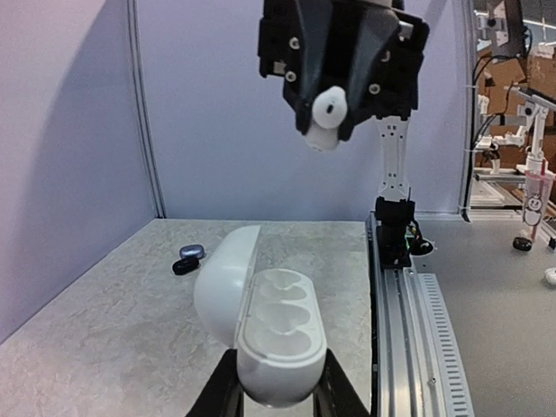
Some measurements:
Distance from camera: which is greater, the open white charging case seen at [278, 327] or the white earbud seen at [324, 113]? white earbud
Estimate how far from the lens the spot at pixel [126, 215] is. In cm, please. 90.2
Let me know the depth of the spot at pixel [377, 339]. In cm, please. 44.7
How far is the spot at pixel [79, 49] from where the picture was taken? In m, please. 0.650
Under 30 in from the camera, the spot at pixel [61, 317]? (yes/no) Yes
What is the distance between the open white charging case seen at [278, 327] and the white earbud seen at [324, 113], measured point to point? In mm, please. 73
